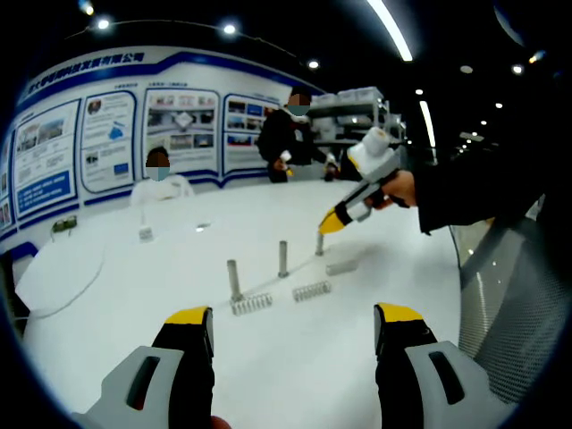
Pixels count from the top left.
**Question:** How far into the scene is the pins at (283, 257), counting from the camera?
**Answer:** About 0.278m.

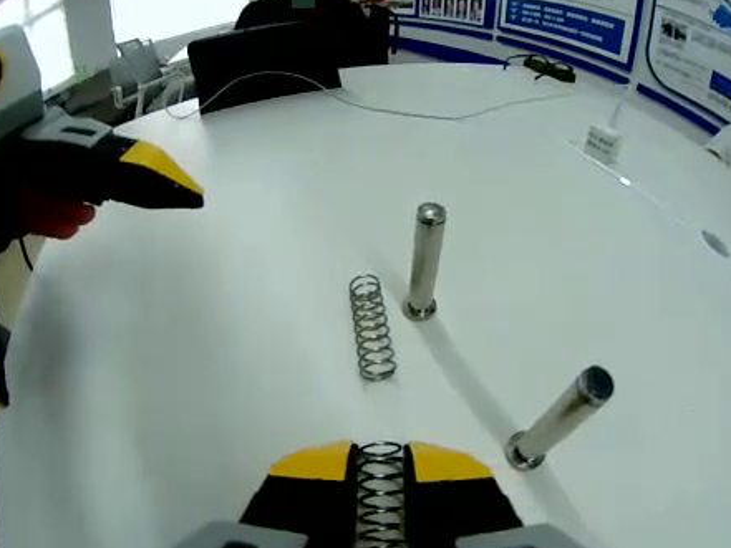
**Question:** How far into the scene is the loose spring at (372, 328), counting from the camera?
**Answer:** About 0.162m.

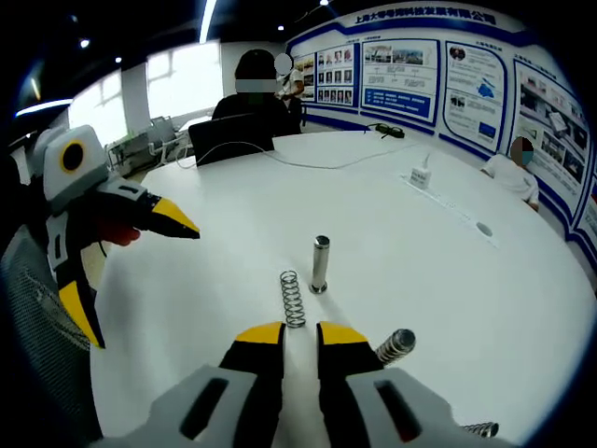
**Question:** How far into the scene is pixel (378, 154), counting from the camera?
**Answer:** About 0.515m.

